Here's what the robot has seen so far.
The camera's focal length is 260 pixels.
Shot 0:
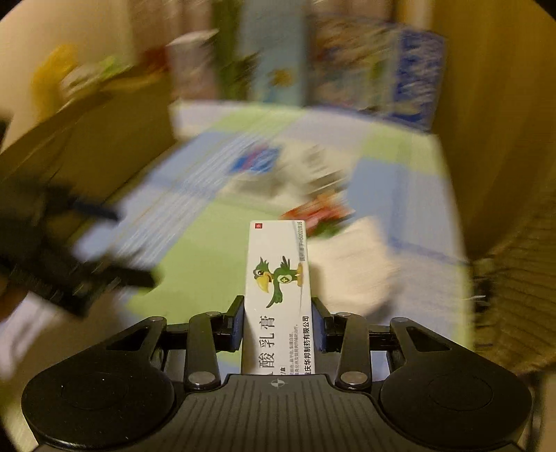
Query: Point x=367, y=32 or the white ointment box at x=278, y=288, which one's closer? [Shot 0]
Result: The white ointment box at x=278, y=288.
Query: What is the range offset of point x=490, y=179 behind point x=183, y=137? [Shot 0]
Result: 0.101 m.
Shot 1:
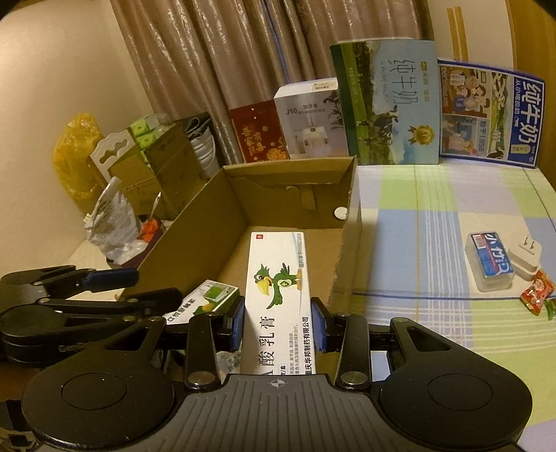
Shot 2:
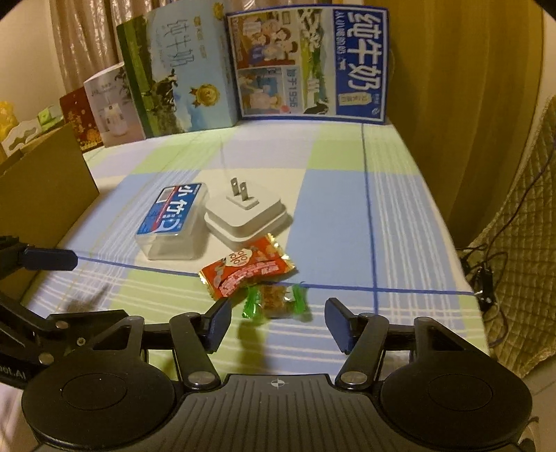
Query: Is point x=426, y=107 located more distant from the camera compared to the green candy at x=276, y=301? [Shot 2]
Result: Yep.
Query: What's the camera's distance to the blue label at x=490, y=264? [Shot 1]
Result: 0.252 m.
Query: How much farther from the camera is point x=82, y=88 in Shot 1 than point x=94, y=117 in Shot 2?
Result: 0.642 m.
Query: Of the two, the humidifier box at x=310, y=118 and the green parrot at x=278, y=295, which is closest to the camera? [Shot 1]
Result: The green parrot.
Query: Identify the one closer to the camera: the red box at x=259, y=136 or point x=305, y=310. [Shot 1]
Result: Point x=305, y=310.
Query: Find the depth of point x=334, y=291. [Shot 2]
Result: 0.192 m.
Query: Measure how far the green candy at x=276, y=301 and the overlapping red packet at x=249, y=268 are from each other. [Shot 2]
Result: 0.035 m.
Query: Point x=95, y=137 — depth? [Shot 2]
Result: 0.496 m.
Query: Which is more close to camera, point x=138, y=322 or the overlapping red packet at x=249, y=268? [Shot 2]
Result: Point x=138, y=322.
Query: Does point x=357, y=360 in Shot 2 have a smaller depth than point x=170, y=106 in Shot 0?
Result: Yep.
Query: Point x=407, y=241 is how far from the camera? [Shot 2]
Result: 0.219 m.
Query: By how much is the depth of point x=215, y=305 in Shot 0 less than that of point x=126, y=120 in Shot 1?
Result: 1.305 m.
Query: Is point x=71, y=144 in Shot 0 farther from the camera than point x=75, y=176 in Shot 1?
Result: Nope.
